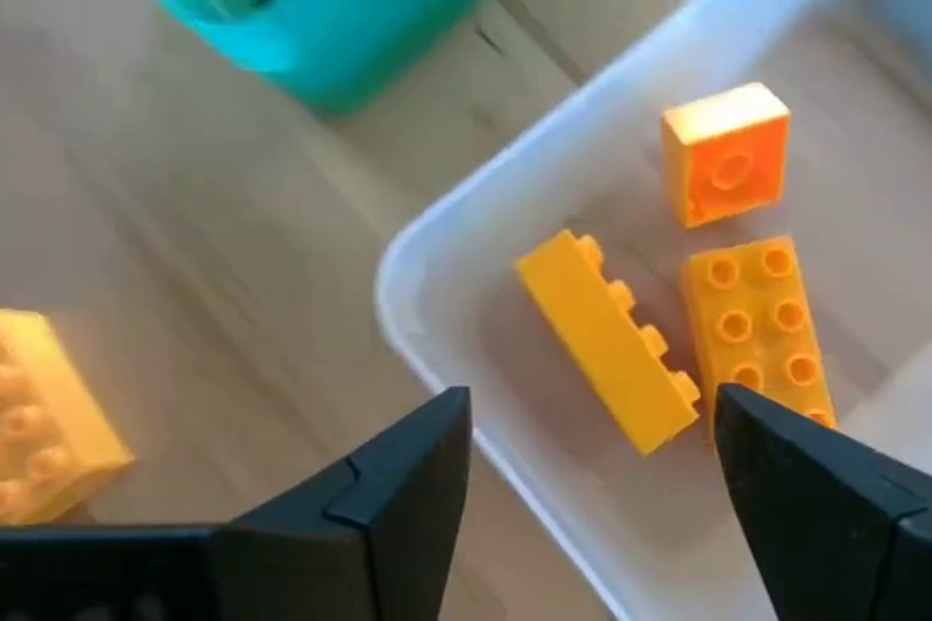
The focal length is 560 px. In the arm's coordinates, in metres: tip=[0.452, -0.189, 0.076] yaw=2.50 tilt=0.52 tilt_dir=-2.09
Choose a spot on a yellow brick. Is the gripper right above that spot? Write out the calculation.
Yellow brick: pixel (648, 395)
Going straight down, the gripper lands at: (595, 405)
Error right in the image ≈ 0.014 m
Error up in the image ≈ 0.003 m
Image right, in the arm's axes = (cos(yaw), sin(yaw)) = (cos(2.50), sin(2.50)) = (-0.801, 0.598)
Image up, in the arm's axes = (-sin(yaw), cos(yaw)) = (-0.598, -0.801)
Move = error right × image right + error up × image up = 0.014 × (-0.801, 0.598) + 0.003 × (-0.598, -0.801) = (-0.013, 0.006) m
New position = tip + move = (0.452, -0.189) + (-0.013, 0.006) = (0.439, -0.183) m
Length of the move = √((-0.013)² + 0.006²) = 0.014 m
Lined up (within 0.02 m)? 0.014 < 0.02, so yes
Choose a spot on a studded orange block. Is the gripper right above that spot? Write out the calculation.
Studded orange block: pixel (54, 449)
Going straight down, the gripper lands at: (595, 405)
Error right in the image ≈ -0.167 m
Error up in the image ≈ -0.014 m
Image right, in the arm's axes = (cos(yaw), sin(yaw)) = (cos(2.50), sin(2.50)) = (-0.801, 0.598)
Image up, in the arm's axes = (-sin(yaw), cos(yaw)) = (-0.598, -0.801)
Move = error right × image right + error up × image up = -0.167 × (-0.801, 0.598) + (-0.014) × (-0.598, -0.801) = (0.142, -0.089) m
New position = tip + move = (0.452, -0.189) + (0.142, -0.089) = (0.594, -0.278) m
Length of the move = √(0.142² + (-0.089)²) = 0.168 m
Lined up (within 0.02 m)? 0.168 ≥ 0.02, so no
